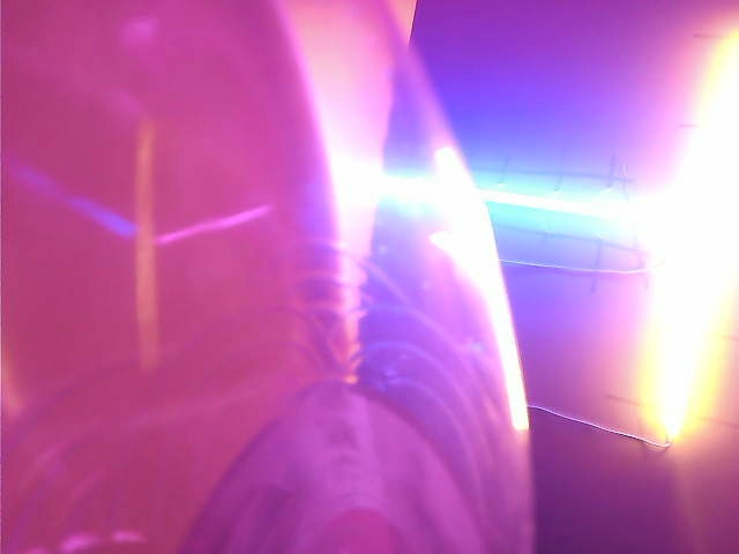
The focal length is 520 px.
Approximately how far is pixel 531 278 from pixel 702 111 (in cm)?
69.1

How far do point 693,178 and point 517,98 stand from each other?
0.57 meters

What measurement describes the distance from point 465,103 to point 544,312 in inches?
28.13

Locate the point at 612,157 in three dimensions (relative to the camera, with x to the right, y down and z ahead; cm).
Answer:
(72.3, -36.1, 161.4)

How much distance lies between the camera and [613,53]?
1.60 meters

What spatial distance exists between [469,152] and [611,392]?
34.36 inches

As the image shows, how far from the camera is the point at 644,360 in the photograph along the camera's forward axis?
1610 millimetres

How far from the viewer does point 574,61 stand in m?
1.62

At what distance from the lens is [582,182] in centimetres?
163.8

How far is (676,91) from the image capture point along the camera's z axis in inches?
61.73

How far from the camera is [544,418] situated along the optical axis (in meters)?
1.60

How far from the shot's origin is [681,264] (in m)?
1.51

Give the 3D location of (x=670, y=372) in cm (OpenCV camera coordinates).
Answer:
(88.1, 29.0, 158.1)

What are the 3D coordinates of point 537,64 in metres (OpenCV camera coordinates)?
(0.502, -0.657, 1.640)

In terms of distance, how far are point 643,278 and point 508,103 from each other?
681 millimetres

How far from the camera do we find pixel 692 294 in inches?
57.48

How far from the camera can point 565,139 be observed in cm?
163.9

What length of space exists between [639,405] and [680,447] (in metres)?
0.16
